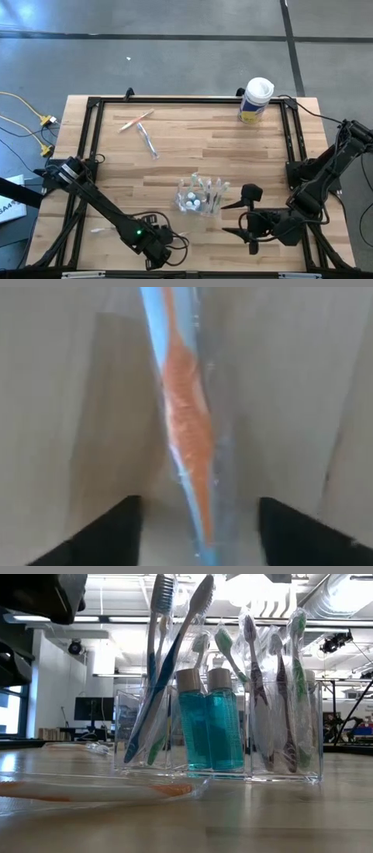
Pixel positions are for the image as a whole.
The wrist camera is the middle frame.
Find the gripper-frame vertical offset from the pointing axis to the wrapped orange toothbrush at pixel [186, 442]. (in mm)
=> up 27
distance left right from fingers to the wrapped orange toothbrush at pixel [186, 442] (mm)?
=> left 5
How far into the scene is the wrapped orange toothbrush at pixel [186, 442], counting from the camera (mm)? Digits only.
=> 92
